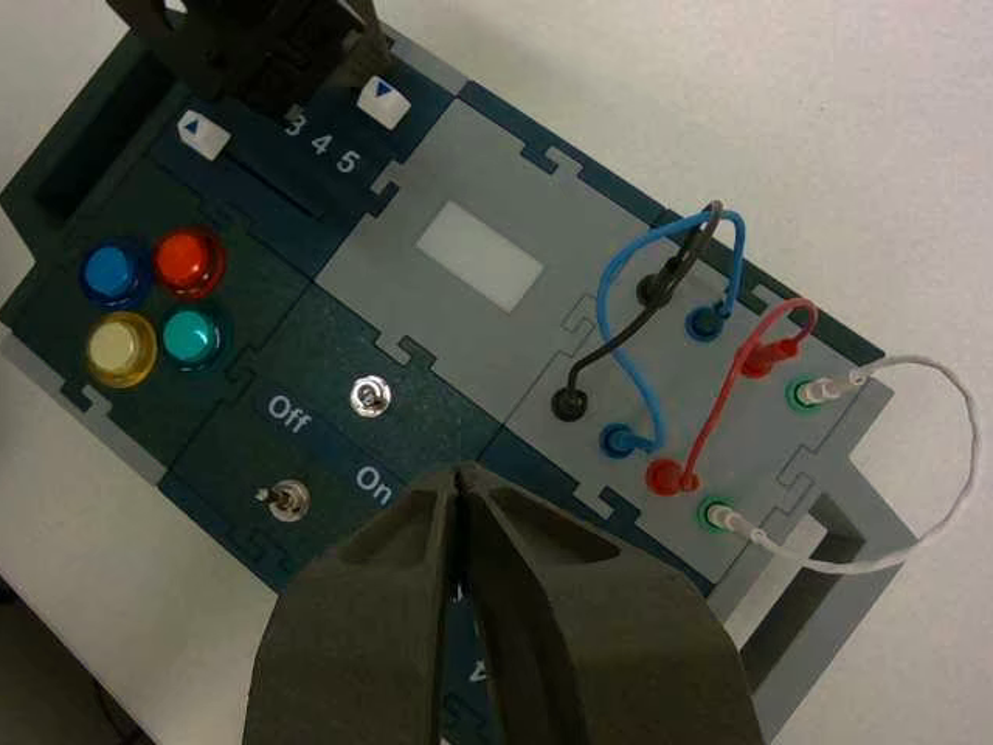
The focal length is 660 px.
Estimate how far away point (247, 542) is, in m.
0.268
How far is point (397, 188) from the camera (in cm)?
27.7
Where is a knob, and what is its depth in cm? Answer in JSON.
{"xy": [384, 101], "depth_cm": 27.2}
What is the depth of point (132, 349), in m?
0.274
